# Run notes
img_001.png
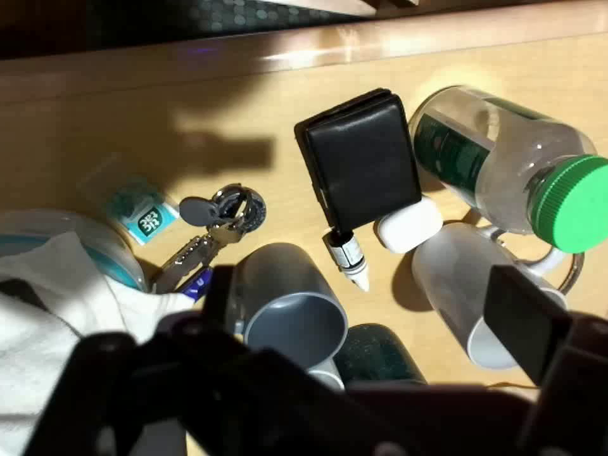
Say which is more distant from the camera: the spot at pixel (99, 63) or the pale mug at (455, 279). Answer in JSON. {"answer": "pale mug at (455, 279)"}
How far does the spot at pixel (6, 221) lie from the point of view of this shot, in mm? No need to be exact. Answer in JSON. {"answer_mm": 320}
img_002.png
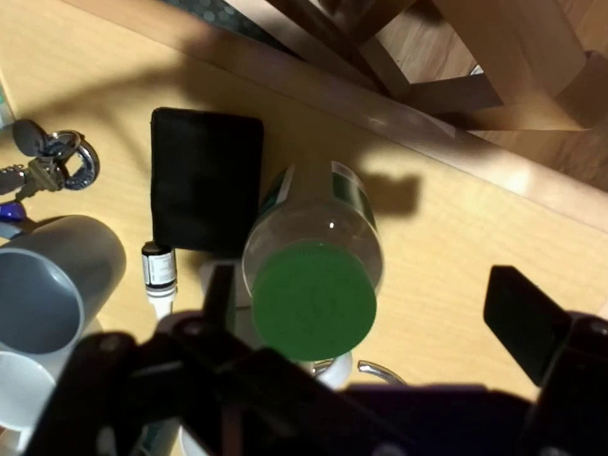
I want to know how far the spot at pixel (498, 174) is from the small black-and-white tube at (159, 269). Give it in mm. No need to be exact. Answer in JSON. {"answer_mm": 275}
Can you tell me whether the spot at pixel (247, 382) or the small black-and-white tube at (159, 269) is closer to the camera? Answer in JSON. {"answer": "spot at pixel (247, 382)"}
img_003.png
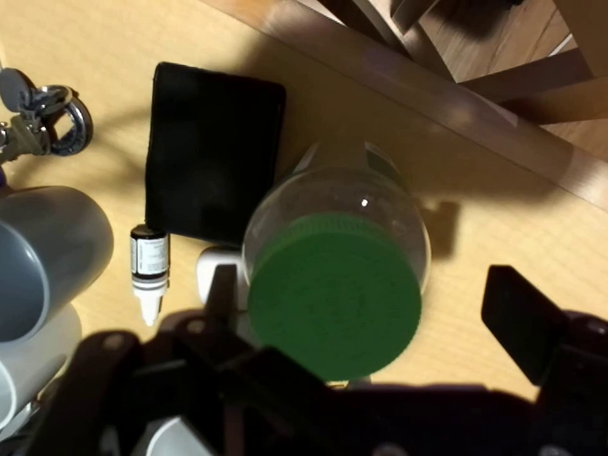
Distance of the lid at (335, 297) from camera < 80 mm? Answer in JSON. {"answer": false}
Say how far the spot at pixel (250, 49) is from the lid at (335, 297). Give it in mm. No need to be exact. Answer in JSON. {"answer_mm": 199}
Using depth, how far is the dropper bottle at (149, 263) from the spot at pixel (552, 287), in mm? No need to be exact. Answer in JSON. {"answer_mm": 273}
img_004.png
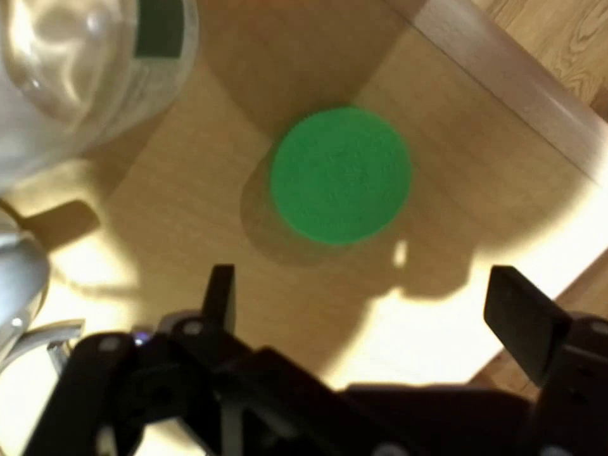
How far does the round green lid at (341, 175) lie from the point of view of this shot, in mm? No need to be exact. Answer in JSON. {"answer_mm": 200}
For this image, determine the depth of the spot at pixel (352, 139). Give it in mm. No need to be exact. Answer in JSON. {"answer_mm": 196}
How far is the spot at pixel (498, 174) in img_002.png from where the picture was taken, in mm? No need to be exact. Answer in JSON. {"answer_mm": 363}
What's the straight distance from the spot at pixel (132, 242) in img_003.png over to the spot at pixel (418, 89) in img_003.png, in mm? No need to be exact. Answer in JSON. {"answer_mm": 214}
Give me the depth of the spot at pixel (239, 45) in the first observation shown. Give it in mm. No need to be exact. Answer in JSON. {"answer_mm": 353}
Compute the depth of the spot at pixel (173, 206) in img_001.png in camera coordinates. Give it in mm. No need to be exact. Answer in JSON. {"answer_mm": 386}
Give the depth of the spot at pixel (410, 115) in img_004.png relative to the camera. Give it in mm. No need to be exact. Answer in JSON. {"answer_mm": 208}
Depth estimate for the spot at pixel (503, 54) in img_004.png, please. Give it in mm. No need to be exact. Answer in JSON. {"answer_mm": 204}
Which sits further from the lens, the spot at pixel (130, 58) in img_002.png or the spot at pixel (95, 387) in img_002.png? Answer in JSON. {"answer": "spot at pixel (130, 58) in img_002.png"}
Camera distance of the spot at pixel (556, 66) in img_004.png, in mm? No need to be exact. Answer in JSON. {"answer_mm": 995}
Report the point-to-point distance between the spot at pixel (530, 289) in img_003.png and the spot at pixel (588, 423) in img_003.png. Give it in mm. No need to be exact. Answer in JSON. {"answer_mm": 66}
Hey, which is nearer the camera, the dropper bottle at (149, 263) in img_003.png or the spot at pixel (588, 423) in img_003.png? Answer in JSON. {"answer": "spot at pixel (588, 423) in img_003.png"}
